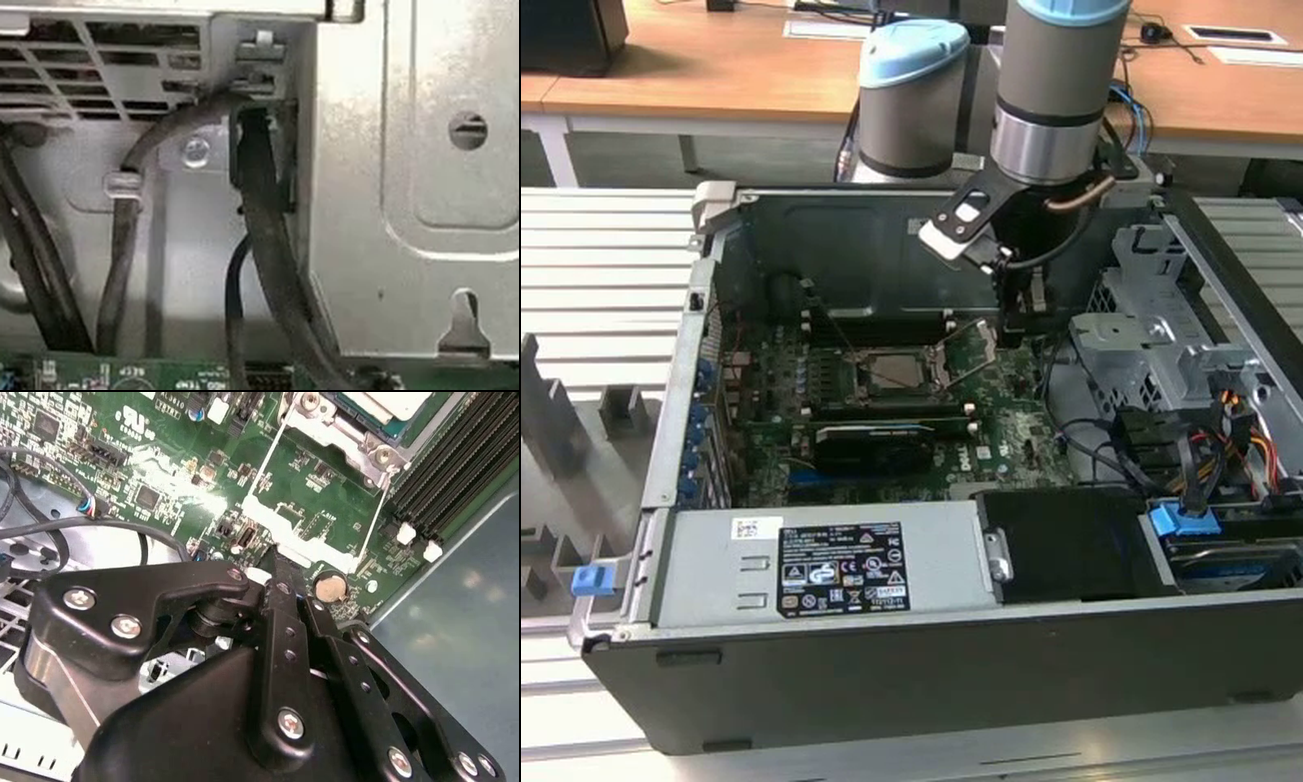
point 50,102 vs the metal drive cage at 468,77, which is further away -> point 50,102
Distance of point 218,181 from the lens? -> 21.8 centimeters
Point 373,271 is how far from the metal drive cage at 468,77? -> 3.4 centimeters
